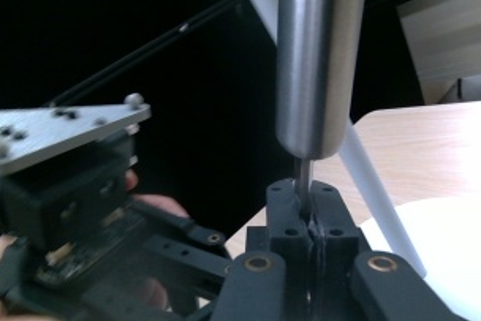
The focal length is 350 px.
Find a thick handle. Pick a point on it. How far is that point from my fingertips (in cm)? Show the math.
Where the fingertips would meet: at (295, 206), depth ≈ 11.2 cm
Thick handle: at (318, 71), depth ≈ 7.5 cm
Ahead = object depth - fingertip depth = 7.5 - 11.2 = -3.7 cm
Right of the fingertips ≈ 0.2 cm
Down from the fingertips ≈ -3.1 cm
Total distance = sqrt(ahead^2 + right^2 + down^2) = sqrt((-3.7)^2 + 0.2^2 + (-3.1)^2) = 4.8 cm
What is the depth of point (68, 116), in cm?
14.1
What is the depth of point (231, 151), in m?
1.411
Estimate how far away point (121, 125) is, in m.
0.142
